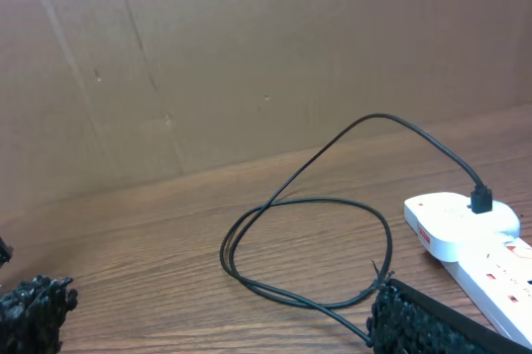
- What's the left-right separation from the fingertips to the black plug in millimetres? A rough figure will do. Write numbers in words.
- Two hundred twelve millimetres right
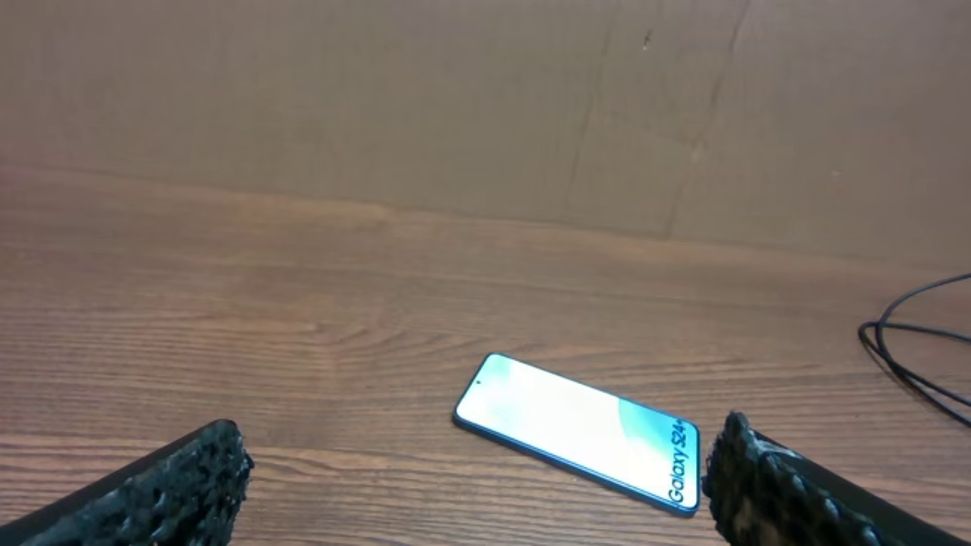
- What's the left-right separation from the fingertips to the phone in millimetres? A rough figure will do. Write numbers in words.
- Seventy-eight millimetres right
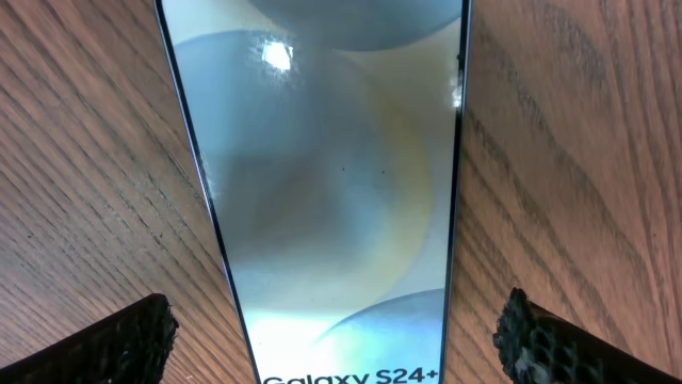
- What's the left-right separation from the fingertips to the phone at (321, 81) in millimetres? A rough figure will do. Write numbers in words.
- Five millimetres left
